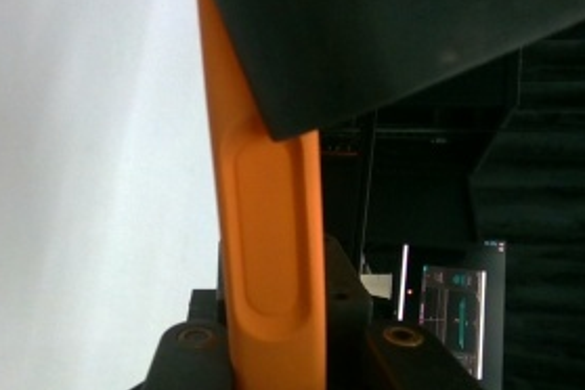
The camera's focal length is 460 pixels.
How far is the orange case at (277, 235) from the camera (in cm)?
6.1
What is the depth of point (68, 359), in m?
0.236
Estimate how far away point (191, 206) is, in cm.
37.4
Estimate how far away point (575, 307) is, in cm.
183.0
